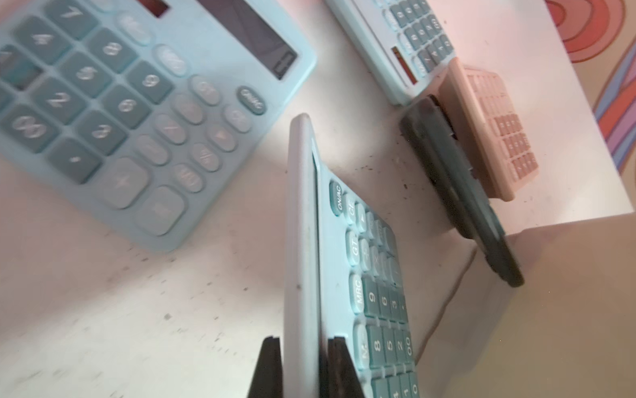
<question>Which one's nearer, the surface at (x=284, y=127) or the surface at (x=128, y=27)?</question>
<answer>surface at (x=128, y=27)</answer>
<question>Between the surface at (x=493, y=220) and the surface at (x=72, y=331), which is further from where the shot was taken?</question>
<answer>surface at (x=493, y=220)</answer>
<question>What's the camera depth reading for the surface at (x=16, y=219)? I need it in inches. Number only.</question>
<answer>5.2</answer>
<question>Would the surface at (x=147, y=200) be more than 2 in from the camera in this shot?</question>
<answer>Yes.</answer>
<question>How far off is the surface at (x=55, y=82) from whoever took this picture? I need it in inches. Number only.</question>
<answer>5.2</answer>
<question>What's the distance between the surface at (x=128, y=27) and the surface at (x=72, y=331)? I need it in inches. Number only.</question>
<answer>5.7</answer>
